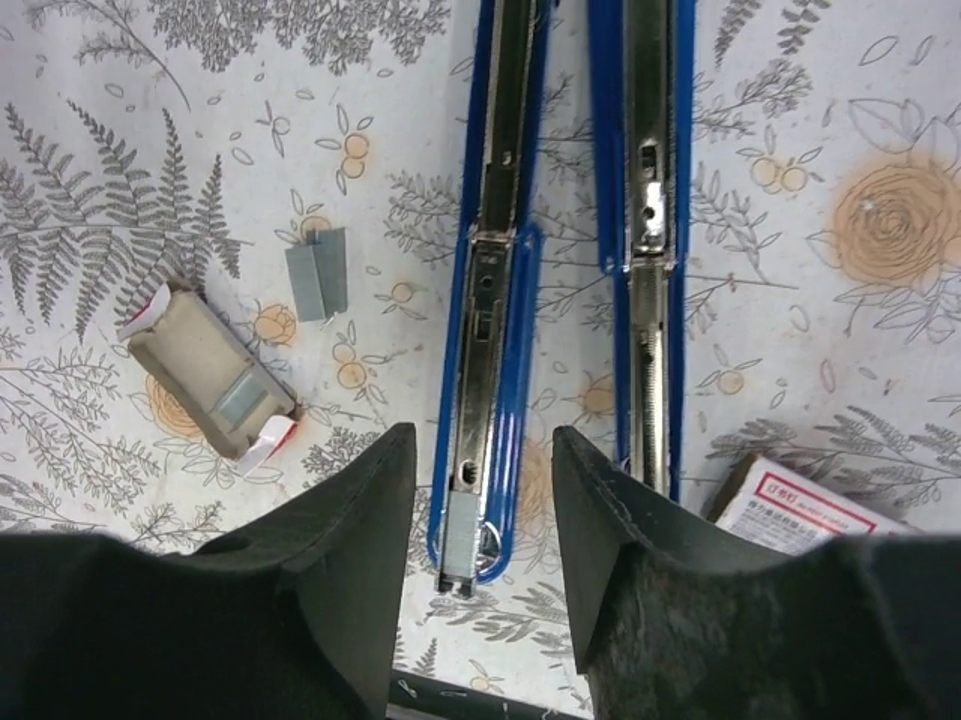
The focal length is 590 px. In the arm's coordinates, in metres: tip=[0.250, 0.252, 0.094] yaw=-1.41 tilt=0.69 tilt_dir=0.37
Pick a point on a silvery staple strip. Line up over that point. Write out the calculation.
Silvery staple strip: pixel (316, 263)
Spot straight below the gripper: (518, 379)
Error right in the image ≈ -0.080 m
Error up in the image ≈ 0.042 m
Image right, in the arm's axes = (cos(yaw), sin(yaw)) = (cos(-1.41), sin(-1.41)) = (0.160, -0.987)
Image up, in the arm's axes = (-sin(yaw), cos(yaw)) = (0.987, 0.160)
Move = error right × image right + error up × image up = -0.080 × (0.160, -0.987) + 0.042 × (0.987, 0.160) = (0.029, 0.086) m
Target = tip + move = (0.250, 0.252) + (0.029, 0.086) = (0.279, 0.338) m
Distance to move = √(0.029² + 0.086²) = 0.091 m
Lined up to begin with (within 0.02 m)? 0.091 ≥ 0.02, so no
